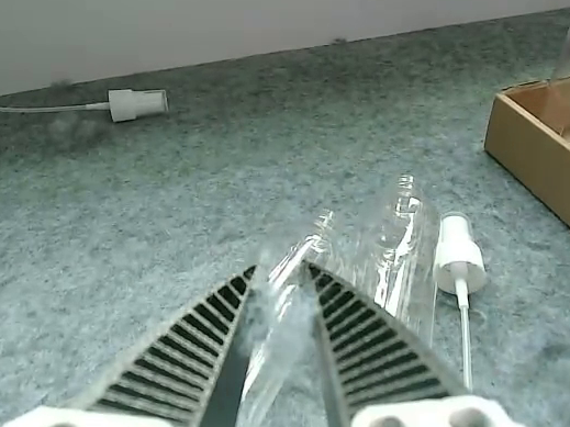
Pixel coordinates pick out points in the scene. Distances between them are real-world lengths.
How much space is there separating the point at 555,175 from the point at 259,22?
0.27m

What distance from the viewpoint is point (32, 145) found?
13.51 inches

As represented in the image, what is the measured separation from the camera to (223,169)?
31.9cm

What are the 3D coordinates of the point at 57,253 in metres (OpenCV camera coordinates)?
(-0.122, 0.021, 0.265)

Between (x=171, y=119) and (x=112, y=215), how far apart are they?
108mm

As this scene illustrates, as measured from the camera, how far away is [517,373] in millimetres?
212

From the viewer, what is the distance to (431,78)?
0.41 metres

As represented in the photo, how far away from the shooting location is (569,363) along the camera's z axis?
0.704 feet

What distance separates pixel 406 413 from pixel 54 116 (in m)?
0.37

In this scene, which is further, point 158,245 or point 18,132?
point 18,132

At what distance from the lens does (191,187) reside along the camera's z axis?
0.31 m

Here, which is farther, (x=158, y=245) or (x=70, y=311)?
(x=158, y=245)

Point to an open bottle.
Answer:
[277,318]

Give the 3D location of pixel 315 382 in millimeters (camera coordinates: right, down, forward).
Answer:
(13, 70, 209)

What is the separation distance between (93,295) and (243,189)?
10.6cm

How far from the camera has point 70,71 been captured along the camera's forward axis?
0.41 metres

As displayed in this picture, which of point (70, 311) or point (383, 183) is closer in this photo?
point (70, 311)

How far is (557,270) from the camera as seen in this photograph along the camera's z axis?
25.3 centimetres
